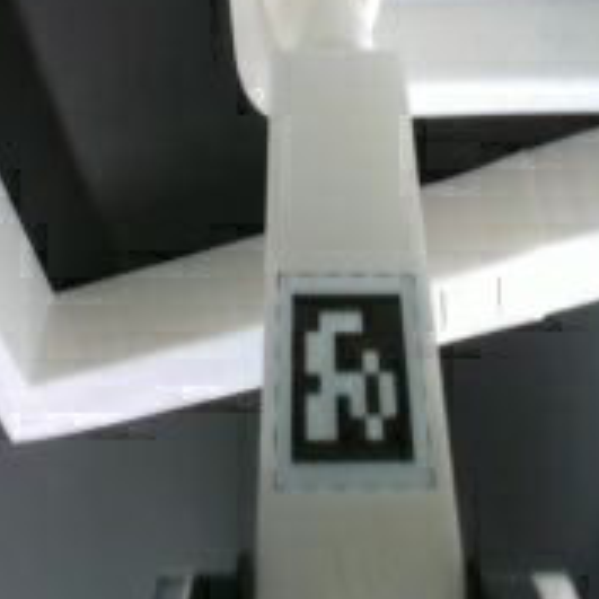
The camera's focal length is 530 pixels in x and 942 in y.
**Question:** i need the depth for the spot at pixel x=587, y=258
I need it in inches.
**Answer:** 7.2 in

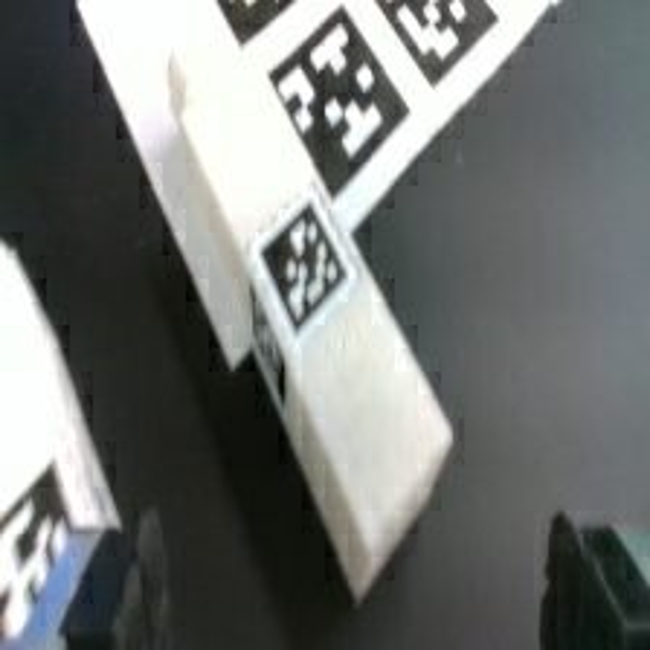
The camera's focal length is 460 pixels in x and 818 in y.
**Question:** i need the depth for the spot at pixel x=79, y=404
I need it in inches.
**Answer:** 6.1 in

